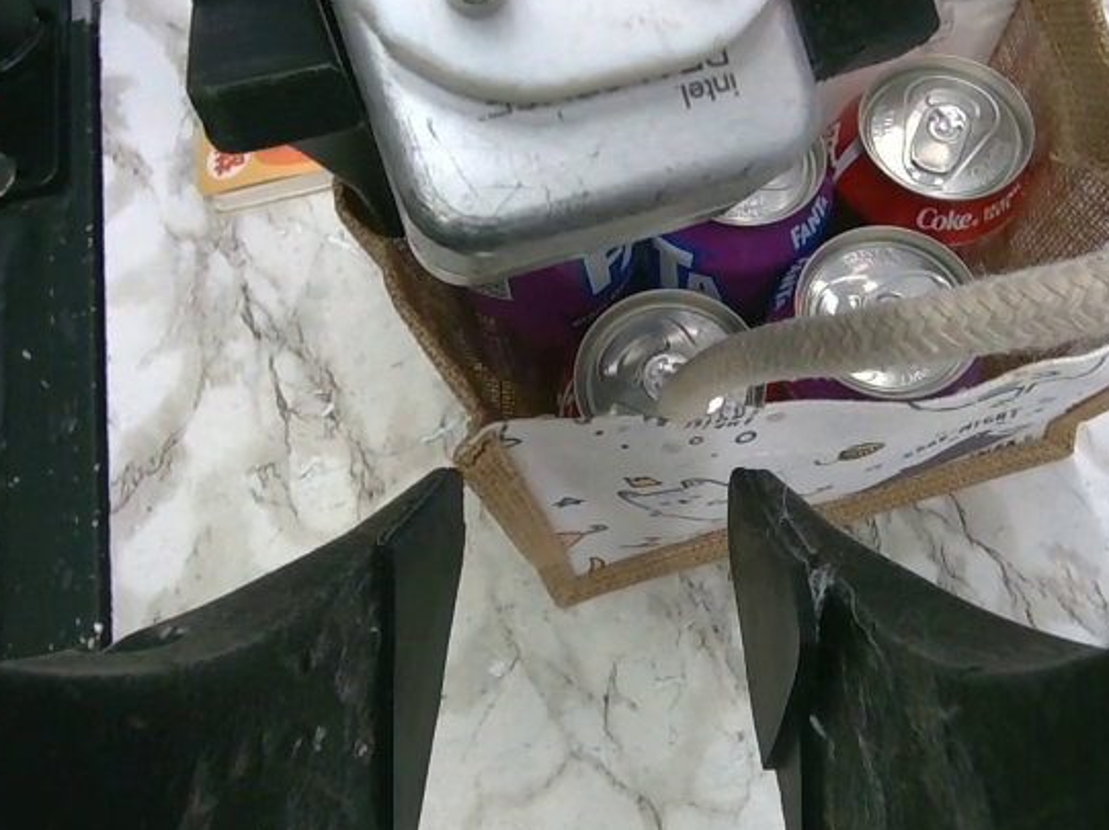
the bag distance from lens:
22.9 centimetres
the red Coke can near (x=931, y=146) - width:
5.9 centimetres
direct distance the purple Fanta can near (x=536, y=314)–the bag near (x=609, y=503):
5.9 centimetres
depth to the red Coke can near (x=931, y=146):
24.7 centimetres
